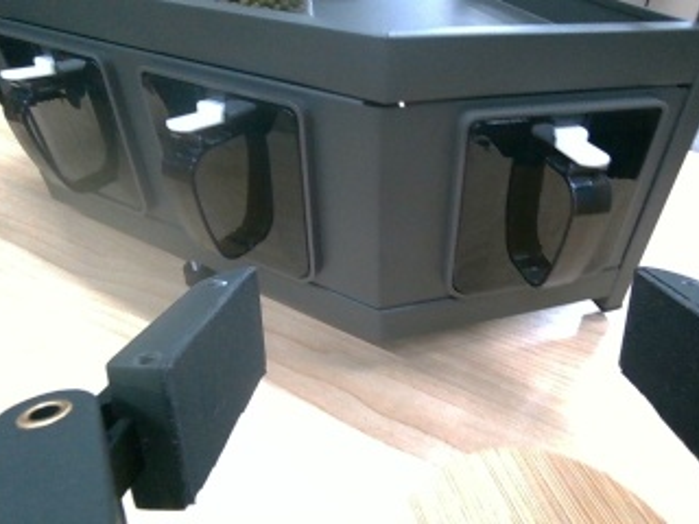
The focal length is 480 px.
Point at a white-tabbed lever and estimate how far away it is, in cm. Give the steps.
Position in the image: (566, 136)
Edge pixels: (551, 125), (608, 165)
Apparent size = sqrt((608 - 551)^2 + (165 - 125)^2) = 70 px
Physical size ≈ 2.4 cm
Depth = focal length * physical size / apparent size = 480 * 2.4 / 70 = 16.5 cm
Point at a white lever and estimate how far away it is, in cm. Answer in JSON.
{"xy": [206, 116], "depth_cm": 16.8}
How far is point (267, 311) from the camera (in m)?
0.247
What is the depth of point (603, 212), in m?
0.162
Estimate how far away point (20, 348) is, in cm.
22.7
